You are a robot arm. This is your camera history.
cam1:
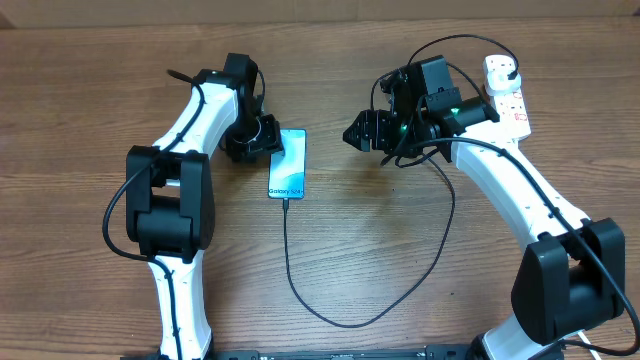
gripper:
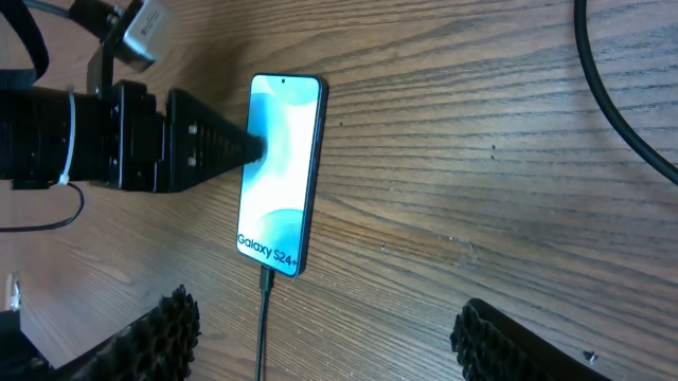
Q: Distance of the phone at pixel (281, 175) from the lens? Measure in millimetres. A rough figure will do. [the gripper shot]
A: I'd estimate 276 mm.
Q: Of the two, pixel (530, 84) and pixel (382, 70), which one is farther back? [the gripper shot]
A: My answer is pixel (382, 70).
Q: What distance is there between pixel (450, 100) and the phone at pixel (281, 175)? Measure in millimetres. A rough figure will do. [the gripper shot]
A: They're about 139 mm apart.
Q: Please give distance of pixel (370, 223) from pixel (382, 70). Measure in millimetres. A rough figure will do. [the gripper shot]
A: They're about 105 mm apart.
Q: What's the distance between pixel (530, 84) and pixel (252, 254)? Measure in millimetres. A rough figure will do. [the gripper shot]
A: ~241 mm
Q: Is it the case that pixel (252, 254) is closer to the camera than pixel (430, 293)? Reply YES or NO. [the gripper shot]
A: NO
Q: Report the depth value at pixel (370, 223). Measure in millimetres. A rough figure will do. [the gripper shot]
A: Depth: 244 mm.
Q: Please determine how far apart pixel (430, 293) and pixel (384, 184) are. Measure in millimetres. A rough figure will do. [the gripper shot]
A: My estimate is 78 mm.
